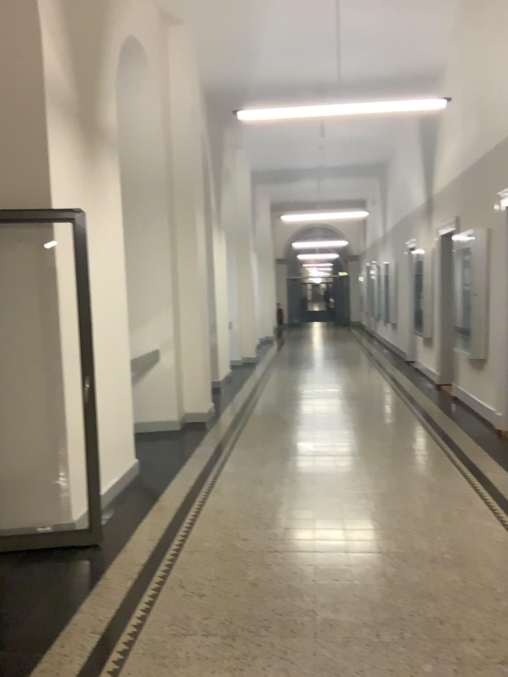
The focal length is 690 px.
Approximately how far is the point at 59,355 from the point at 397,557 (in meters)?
2.39

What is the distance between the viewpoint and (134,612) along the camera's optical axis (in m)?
3.37

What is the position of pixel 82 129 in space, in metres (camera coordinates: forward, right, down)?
(4.75, -1.18, -1.44)

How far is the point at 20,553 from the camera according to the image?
411cm

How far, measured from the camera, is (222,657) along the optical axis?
293 centimetres

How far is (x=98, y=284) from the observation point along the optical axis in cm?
499

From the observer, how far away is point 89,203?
487 centimetres

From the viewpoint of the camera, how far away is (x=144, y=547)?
413 centimetres

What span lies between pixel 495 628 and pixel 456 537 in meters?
1.11

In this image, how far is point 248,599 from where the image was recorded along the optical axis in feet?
11.4

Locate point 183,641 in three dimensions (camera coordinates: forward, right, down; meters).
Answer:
(3.07, -0.32, 1.36)

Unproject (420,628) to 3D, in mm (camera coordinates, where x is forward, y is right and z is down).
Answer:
(3135, 759, 1324)

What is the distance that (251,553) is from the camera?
4.07 metres

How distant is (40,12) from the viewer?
14.4ft
